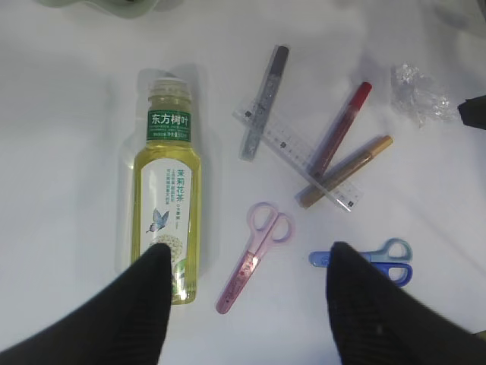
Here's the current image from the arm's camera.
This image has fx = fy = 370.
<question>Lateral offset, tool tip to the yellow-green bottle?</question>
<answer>left 0.070 m</answer>
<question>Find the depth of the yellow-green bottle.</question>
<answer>0.326 m</answer>
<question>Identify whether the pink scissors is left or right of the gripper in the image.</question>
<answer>right</answer>
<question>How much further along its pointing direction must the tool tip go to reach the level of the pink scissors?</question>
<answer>0.250 m</answer>
